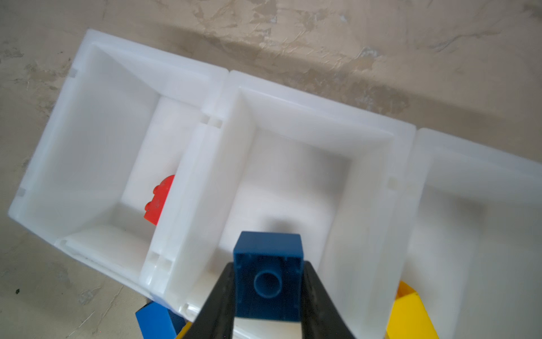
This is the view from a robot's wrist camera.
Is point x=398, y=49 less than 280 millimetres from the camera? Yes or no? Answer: Yes
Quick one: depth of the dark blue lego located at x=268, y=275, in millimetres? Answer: 90
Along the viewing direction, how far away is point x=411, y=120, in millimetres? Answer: 188
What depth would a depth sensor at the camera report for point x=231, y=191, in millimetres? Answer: 177
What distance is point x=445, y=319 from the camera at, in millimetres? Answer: 163
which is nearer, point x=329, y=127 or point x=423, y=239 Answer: point x=329, y=127
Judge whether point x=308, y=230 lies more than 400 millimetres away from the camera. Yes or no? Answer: No
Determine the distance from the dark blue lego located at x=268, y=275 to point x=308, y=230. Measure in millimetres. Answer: 101
